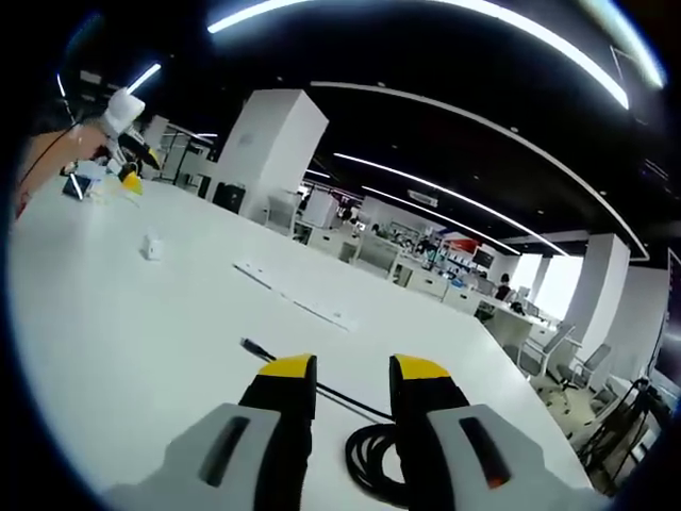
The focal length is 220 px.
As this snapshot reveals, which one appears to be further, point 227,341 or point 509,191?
point 509,191

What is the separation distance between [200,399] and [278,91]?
12.696ft

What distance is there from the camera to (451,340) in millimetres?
520

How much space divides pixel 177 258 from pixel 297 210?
250.1cm

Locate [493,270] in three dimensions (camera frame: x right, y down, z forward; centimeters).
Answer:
(325.7, 26.7, 451.4)

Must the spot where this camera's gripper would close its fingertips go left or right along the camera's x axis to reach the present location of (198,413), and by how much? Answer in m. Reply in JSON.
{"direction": "left", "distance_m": 0.135}

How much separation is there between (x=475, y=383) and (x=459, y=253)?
4692mm

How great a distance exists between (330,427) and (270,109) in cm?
369.3

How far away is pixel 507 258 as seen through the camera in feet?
14.539

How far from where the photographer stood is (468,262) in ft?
14.711

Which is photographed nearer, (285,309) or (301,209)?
(285,309)

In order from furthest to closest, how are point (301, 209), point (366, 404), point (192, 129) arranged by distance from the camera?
1. point (192, 129)
2. point (301, 209)
3. point (366, 404)

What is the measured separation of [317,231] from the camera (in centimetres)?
253.3

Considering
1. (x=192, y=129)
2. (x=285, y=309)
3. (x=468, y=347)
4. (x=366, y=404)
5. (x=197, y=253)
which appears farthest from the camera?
(x=192, y=129)

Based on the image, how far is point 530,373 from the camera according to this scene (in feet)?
4.354

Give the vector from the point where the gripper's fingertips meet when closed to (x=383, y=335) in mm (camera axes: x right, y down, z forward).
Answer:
(48, 95, 294)

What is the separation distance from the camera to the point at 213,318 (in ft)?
0.816

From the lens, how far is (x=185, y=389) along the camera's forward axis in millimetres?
128

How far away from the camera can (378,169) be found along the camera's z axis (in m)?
4.723

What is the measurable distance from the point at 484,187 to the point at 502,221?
3.990ft

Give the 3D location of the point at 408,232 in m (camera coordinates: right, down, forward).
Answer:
(1.171, -0.576, 4.700)

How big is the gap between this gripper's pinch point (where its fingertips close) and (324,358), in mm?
176

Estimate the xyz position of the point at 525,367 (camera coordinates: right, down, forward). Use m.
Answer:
(1.588, 1.003, 1.440)

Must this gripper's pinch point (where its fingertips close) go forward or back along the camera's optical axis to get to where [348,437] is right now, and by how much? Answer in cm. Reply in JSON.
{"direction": "forward", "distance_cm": 3.1}

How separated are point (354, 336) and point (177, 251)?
413mm

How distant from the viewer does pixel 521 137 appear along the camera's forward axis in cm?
178.2
